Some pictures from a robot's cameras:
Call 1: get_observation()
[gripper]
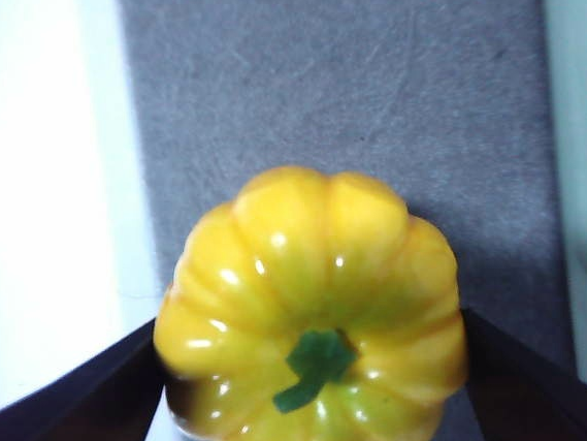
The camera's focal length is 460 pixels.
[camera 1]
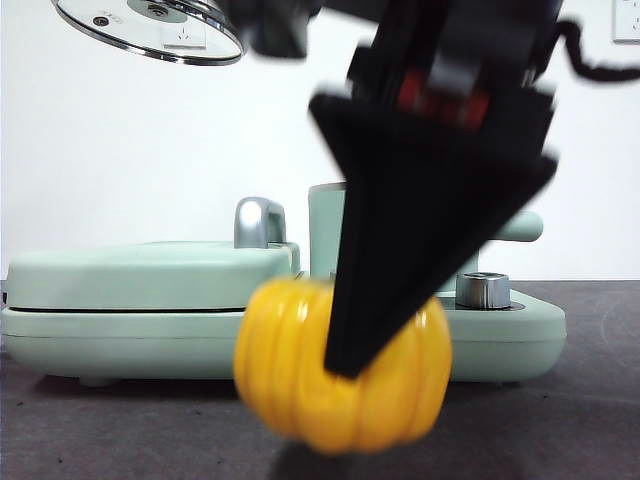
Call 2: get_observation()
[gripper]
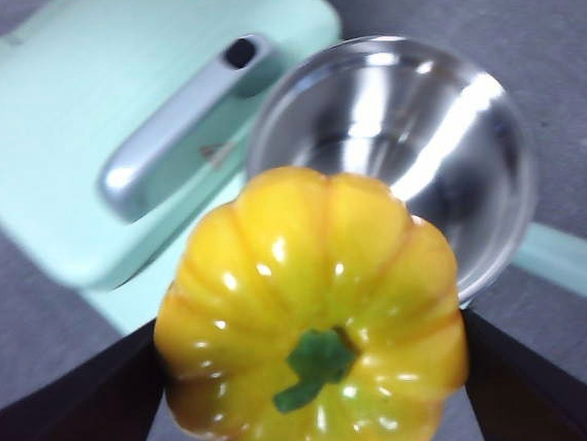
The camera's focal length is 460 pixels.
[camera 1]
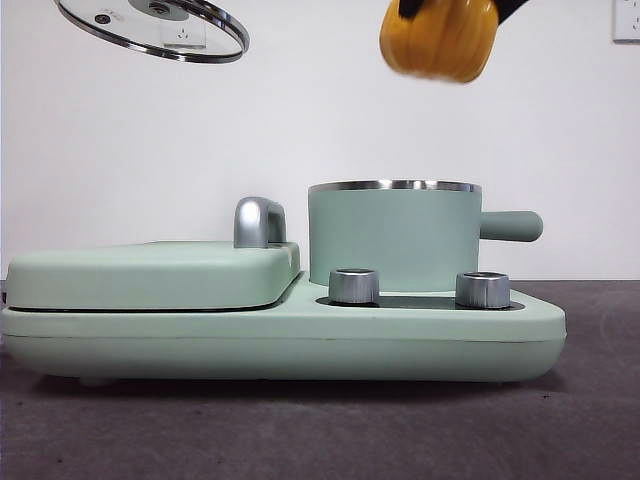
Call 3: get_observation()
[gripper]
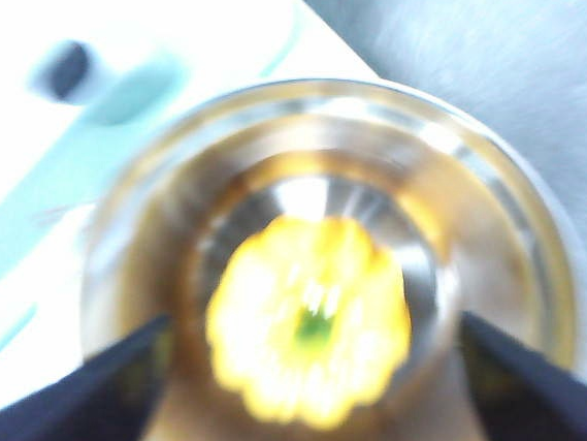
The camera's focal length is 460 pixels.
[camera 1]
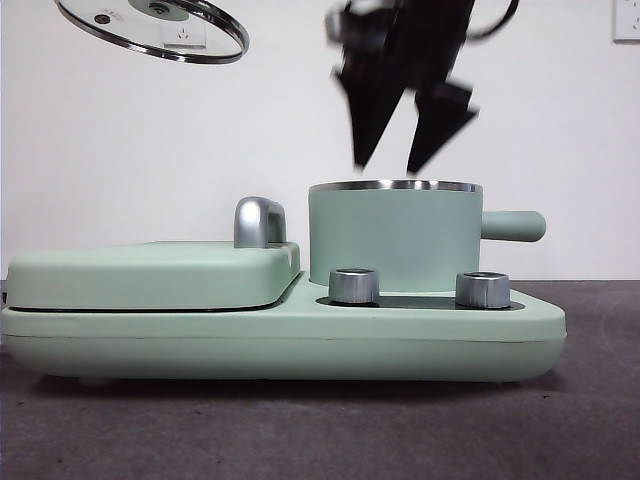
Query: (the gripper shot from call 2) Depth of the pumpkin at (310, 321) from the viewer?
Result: Estimated at 10.6cm.
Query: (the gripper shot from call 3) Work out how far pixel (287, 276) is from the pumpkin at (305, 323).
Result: My estimate is 1.8cm.
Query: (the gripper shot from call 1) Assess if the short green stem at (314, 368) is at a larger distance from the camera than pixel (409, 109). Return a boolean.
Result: False
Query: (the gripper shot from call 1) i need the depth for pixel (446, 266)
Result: It's about 10.5cm away.
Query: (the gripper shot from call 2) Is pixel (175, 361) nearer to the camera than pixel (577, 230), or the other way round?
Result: pixel (175, 361)
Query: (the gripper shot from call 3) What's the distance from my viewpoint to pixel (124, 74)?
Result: Approximately 15.2cm.
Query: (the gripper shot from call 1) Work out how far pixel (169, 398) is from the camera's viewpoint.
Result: 10.4cm from the camera.
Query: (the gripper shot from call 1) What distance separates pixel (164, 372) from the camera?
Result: Its depth is about 10.3cm.
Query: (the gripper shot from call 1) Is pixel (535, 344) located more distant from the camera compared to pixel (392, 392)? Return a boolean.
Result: True
